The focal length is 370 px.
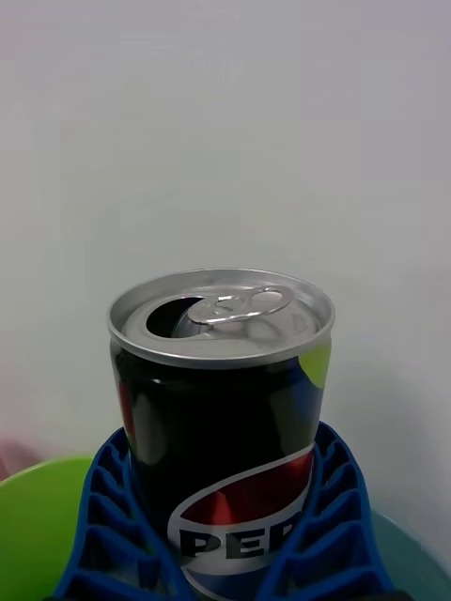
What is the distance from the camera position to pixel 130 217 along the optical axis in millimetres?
217

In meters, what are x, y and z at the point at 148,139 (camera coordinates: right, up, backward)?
(-0.038, 0.087, -0.195)

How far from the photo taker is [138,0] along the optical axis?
0.576ft

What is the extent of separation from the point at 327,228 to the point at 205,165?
69 millimetres

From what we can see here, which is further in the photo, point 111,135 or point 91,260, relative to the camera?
point 91,260

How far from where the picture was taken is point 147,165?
200 millimetres

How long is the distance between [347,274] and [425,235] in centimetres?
3.7

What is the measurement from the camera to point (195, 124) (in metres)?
0.182

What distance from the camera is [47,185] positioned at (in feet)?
0.768

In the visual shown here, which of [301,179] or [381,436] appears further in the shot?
[381,436]

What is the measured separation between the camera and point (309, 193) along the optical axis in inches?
6.76

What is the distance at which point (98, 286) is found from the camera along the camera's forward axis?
0.813 ft

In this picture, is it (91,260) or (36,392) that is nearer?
(91,260)

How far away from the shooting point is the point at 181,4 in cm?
16.9

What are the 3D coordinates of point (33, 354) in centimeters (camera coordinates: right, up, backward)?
(-15.7, -4.3, -30.6)

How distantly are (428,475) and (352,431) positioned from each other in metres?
0.045
